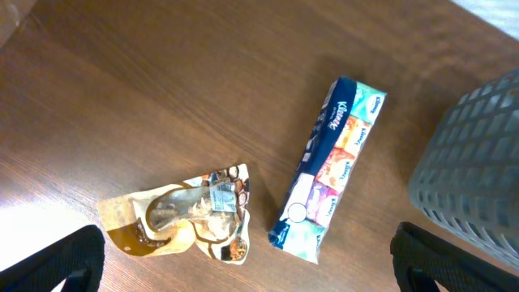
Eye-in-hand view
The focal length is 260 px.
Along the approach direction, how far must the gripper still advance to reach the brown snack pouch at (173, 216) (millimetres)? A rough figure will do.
Approximately 223 millimetres.
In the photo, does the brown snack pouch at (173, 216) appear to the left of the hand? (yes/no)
Yes
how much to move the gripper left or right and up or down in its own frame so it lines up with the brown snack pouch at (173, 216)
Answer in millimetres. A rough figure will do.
Left: 124 millimetres and down: 182 millimetres.
